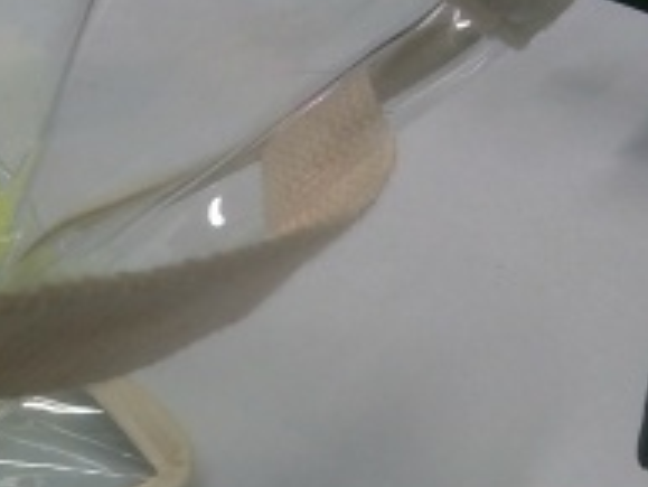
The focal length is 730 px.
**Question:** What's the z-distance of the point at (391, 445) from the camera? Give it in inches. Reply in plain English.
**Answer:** It's roughly 7.8 in from the lens.

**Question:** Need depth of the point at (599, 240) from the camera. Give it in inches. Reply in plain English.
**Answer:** 12.0 in or so.

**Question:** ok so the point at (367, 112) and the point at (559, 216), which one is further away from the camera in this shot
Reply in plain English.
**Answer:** The point at (559, 216) lies farther out.

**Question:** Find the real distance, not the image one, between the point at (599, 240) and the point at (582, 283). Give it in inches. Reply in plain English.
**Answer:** Straight line: 1.3 in.

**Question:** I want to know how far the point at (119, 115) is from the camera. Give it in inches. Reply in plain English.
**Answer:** It's about 11.8 in away.

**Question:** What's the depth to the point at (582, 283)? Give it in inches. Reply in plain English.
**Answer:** Looks like 11.0 in.

